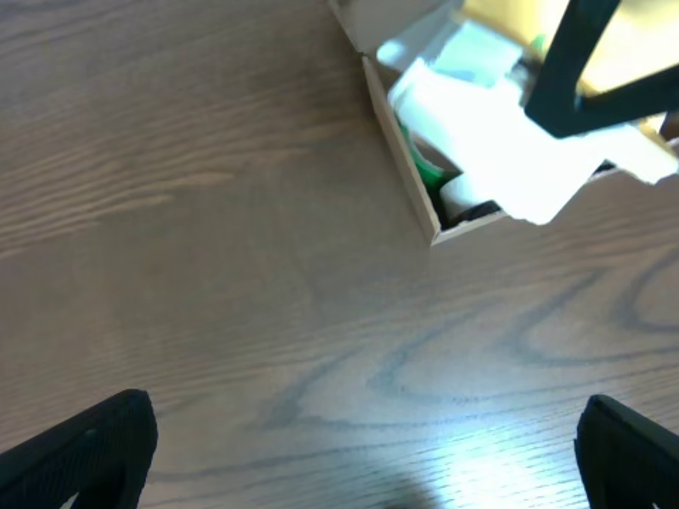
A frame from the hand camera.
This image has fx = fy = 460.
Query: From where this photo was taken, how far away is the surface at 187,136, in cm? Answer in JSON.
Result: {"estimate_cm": 43.8}
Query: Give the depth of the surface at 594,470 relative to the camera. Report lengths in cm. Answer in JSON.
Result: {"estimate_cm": 8.6}
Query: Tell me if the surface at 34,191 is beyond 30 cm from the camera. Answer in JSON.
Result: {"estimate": true}
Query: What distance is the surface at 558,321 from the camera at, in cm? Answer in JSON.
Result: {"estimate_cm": 37.4}
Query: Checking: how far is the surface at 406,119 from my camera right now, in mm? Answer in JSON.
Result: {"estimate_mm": 184}
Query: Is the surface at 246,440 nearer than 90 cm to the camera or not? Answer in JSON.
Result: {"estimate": true}
